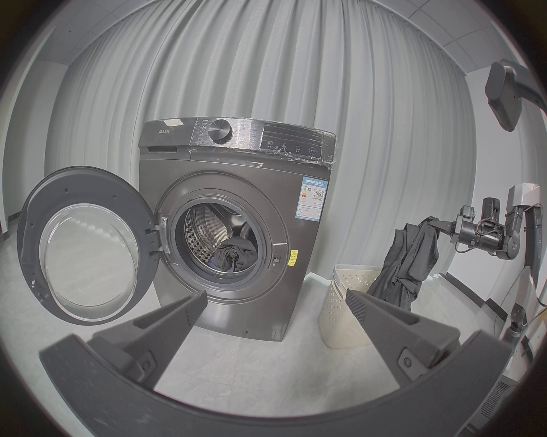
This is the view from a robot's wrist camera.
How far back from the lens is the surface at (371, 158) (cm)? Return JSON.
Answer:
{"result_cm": 84.6}
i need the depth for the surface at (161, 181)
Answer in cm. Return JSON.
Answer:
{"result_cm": 38.4}
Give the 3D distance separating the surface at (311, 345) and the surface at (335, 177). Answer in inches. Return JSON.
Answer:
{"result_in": 39.1}
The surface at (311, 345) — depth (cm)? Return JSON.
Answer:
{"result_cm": 56.4}
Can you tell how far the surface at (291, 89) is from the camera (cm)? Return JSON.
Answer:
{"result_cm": 76.0}
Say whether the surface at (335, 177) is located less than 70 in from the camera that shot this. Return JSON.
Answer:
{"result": true}
